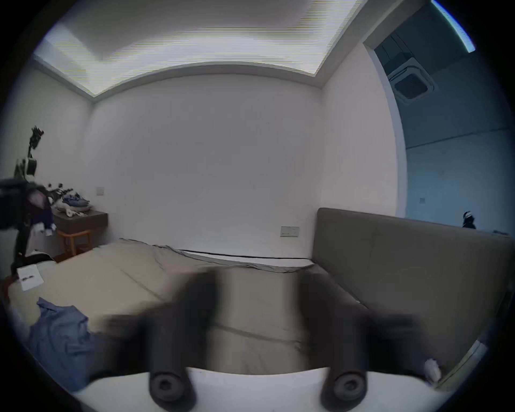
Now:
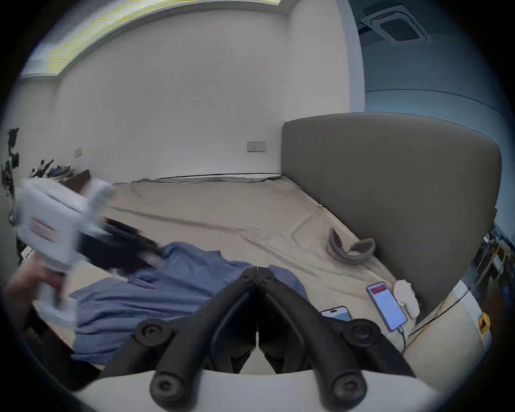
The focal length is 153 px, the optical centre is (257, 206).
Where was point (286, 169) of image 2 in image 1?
[317, 256]
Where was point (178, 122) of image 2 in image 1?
[212, 197]
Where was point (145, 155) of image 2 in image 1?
[172, 222]
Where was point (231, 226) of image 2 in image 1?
[283, 337]
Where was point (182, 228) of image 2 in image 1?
[229, 337]
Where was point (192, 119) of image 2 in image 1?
[228, 196]
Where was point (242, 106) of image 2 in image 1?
[279, 189]
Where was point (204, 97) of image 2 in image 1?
[241, 174]
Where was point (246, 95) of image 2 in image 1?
[284, 178]
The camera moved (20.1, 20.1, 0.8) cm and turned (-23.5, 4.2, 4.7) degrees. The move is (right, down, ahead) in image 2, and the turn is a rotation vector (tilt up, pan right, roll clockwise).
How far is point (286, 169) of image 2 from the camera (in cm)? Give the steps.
Match in image 1: (317, 256)
Lens distortion: too large to triangulate
Depth by eye ≈ 132.1 cm
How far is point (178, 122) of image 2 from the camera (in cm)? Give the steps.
Match in image 1: (212, 197)
Lens distortion: too large to triangulate
Depth by eye ≈ 112.2 cm
